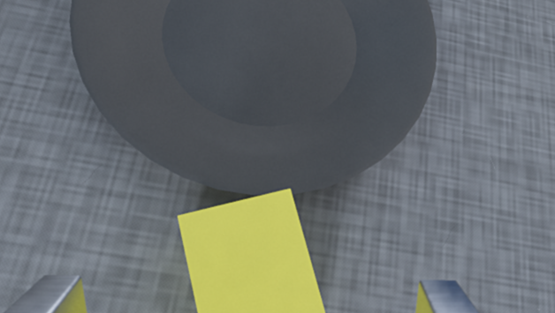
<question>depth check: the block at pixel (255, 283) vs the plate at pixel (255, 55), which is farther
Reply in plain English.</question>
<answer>Farther: the plate</answer>
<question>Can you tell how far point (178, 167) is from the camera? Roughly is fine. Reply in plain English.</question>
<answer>Roughly 23 cm.</answer>
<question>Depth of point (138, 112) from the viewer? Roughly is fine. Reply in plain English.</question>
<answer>Close to 24 cm.</answer>
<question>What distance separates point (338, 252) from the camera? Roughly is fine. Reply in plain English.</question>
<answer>25 cm.</answer>
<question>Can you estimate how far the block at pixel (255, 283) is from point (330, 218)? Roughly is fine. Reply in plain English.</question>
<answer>It's about 8 cm.</answer>
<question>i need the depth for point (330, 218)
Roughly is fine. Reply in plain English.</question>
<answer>Estimated at 26 cm.</answer>
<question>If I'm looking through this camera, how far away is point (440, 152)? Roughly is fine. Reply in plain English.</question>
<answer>Roughly 28 cm.</answer>
